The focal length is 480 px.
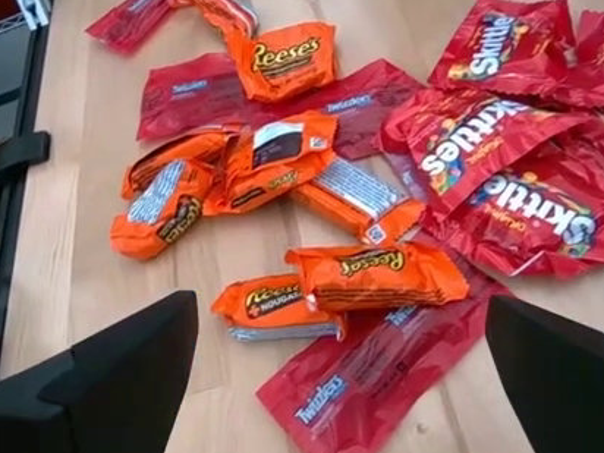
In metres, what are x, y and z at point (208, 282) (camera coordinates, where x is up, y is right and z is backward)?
(-0.029, -0.049, -0.252)

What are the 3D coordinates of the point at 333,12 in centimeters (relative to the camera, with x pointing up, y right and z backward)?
(14.6, 2.2, -32.5)

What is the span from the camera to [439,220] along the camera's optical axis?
22.4cm

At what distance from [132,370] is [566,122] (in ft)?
0.682

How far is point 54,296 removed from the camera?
27.6 centimetres

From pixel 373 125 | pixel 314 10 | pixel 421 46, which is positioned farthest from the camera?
pixel 314 10

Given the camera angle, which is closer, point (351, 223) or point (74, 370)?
point (74, 370)

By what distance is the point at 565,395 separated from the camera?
0.081m

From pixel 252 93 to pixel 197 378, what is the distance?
0.160 meters

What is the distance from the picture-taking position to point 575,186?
0.209 meters

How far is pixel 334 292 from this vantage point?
197 mm

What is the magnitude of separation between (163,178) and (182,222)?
0.087ft

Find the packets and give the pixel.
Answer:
(342,276)

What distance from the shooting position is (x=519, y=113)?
0.215 meters

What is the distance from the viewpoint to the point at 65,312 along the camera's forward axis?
0.882 ft

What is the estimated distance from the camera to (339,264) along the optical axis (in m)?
0.200

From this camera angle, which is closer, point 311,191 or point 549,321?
point 549,321

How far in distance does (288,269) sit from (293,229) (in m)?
0.022
